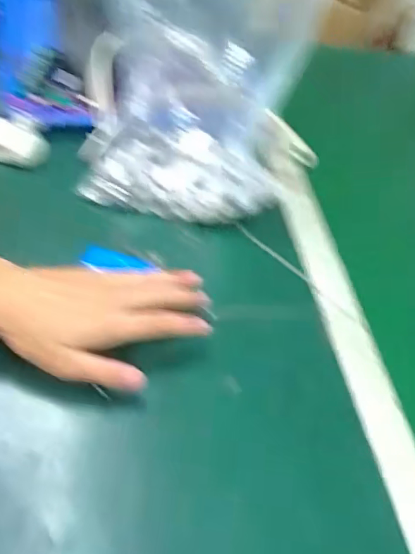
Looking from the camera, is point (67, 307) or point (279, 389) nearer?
point (67, 307)

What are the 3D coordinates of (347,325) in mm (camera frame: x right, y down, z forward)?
(136, 47, 493)

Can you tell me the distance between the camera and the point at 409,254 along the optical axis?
91.6cm

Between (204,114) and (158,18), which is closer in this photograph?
(158,18)

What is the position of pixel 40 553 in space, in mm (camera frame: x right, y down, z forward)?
(-113, 186, 338)

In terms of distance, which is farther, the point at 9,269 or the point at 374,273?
the point at 374,273

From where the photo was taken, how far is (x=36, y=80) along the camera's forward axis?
0.619 meters

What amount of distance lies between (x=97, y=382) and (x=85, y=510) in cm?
9.1

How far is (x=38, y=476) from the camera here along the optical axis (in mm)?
365

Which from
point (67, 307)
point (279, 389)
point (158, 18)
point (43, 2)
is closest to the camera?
point (67, 307)

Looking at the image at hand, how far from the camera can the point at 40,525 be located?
34.7cm

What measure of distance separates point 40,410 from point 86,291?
0.099 m

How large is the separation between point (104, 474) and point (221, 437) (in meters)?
0.096

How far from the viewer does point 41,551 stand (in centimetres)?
33.8

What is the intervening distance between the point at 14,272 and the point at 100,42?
0.317 m

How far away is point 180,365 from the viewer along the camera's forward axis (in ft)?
1.436

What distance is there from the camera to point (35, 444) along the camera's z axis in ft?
1.236

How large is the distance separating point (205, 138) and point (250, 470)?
14.19 inches

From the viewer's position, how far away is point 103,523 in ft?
1.168

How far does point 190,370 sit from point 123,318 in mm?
79

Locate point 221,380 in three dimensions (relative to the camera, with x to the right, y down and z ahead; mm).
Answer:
(12, 89, 436)

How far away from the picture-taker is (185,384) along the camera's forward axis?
0.426 meters

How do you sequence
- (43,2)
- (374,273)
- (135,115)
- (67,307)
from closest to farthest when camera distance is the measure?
1. (67,307)
2. (135,115)
3. (43,2)
4. (374,273)
